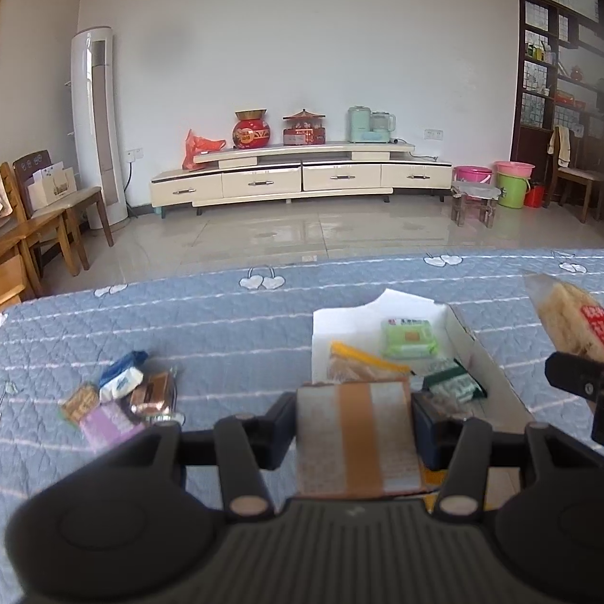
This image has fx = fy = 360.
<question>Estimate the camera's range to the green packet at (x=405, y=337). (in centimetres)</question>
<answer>About 36.3 cm.</answer>
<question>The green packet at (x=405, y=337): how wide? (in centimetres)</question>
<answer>About 5.3 cm.</answer>
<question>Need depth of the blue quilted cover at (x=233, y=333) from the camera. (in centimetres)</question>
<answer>About 40.3 cm.</answer>
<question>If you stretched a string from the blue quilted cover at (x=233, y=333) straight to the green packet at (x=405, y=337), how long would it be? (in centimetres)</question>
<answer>About 19.8 cm.</answer>
